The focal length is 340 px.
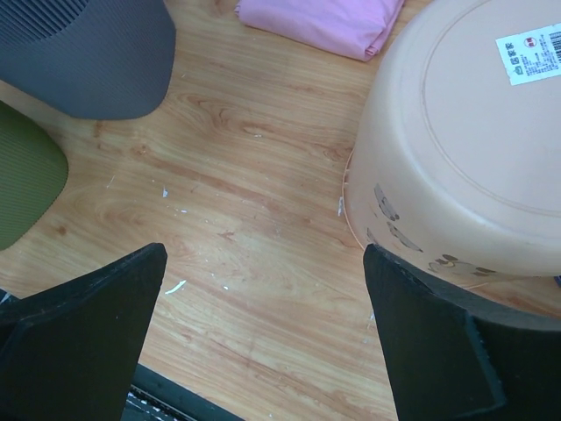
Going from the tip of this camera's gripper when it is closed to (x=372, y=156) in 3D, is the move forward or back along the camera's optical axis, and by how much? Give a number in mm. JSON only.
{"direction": "forward", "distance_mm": 80}

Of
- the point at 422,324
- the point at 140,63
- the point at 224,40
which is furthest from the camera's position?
the point at 224,40

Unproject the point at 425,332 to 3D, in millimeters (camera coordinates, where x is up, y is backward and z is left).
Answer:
(-33, -90, -39)

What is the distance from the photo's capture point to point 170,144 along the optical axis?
1.697 ft

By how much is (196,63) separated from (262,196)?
0.25m

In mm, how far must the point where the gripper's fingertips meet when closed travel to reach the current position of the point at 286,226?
312

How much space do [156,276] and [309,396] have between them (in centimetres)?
34.8

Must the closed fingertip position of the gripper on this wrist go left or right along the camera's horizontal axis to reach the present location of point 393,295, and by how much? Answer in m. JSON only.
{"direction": "right", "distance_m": 0.045}

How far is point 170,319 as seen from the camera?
460 mm

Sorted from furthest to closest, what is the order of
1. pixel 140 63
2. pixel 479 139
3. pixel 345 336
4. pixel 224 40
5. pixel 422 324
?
pixel 224 40 → pixel 140 63 → pixel 345 336 → pixel 479 139 → pixel 422 324

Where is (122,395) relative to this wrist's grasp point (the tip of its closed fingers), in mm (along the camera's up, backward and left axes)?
(-41, 39, 45)

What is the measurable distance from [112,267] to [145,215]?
0.41 metres

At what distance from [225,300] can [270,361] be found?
0.316 ft

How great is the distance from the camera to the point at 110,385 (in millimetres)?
102

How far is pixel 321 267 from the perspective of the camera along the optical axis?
441 millimetres

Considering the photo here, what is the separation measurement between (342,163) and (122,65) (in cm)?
31.7

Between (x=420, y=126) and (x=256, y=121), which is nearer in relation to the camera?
(x=420, y=126)

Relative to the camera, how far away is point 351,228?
439 millimetres

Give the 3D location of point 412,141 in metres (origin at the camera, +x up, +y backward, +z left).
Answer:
(0.041, -0.206, -0.081)

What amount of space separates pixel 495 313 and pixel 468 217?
0.14 meters

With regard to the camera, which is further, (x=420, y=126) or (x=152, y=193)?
(x=152, y=193)

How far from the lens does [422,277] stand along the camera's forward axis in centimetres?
10.3

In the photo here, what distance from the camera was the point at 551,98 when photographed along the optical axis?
0.20 meters

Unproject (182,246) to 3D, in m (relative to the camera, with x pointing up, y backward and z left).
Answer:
(-0.053, -0.479, 0.134)

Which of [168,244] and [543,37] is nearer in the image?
[543,37]

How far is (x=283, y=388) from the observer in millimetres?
418

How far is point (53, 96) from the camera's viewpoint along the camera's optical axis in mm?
441
